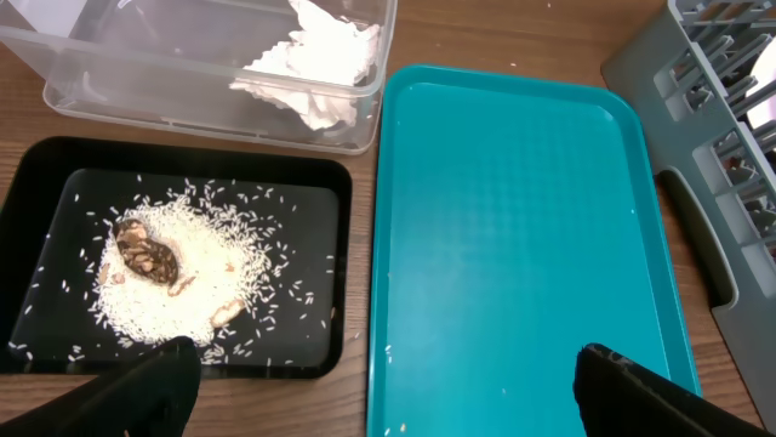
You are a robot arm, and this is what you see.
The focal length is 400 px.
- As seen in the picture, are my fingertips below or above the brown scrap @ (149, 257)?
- below
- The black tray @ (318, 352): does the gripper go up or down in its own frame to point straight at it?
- down
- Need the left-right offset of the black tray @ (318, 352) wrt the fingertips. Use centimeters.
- left by 6cm
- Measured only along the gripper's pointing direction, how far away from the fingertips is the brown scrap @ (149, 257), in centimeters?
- 20cm
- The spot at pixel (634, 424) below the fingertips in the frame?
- yes
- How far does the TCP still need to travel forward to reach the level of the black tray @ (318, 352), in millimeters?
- 178mm
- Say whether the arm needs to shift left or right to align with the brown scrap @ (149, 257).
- left
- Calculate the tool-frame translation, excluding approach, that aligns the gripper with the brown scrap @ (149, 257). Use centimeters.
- left by 19cm; down by 9cm
